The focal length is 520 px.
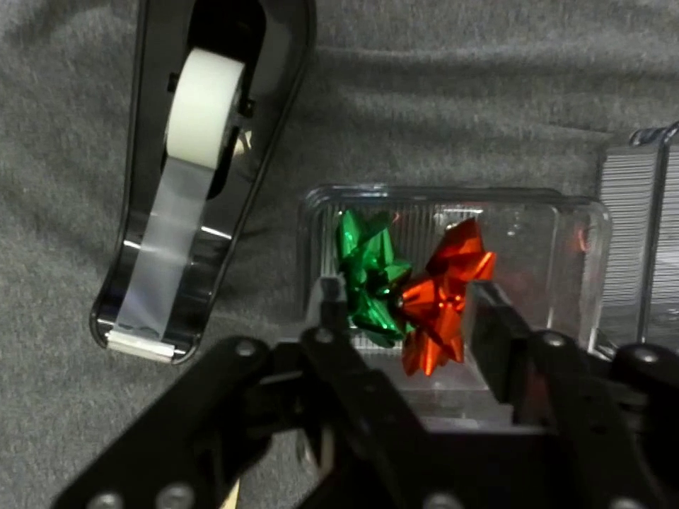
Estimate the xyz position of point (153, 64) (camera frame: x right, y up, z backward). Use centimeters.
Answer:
(-6.9, 7.1, -19.1)

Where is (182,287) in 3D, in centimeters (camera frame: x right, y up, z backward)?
(-6.4, -1.3, -20.9)

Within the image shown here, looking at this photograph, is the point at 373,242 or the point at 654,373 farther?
the point at 373,242

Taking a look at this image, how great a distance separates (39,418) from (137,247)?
0.444ft

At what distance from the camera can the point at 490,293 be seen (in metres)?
0.160

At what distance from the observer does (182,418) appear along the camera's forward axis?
0.306 feet

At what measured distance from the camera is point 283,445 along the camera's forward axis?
11.43 inches

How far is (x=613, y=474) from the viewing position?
0.076 m

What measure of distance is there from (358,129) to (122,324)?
0.140 meters

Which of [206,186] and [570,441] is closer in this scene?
[570,441]

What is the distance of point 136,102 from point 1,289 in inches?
5.30

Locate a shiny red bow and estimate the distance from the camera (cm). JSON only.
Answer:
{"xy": [435, 304], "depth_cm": 19.5}

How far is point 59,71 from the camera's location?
233 millimetres

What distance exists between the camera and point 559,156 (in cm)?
26.6

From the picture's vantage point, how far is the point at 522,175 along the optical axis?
0.267m

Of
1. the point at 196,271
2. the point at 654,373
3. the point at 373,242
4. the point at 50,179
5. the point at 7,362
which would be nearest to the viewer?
the point at 654,373

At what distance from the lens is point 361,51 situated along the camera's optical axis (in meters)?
0.244

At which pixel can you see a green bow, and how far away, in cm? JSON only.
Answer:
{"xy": [371, 276], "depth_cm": 19.0}

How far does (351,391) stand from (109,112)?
0.665 feet
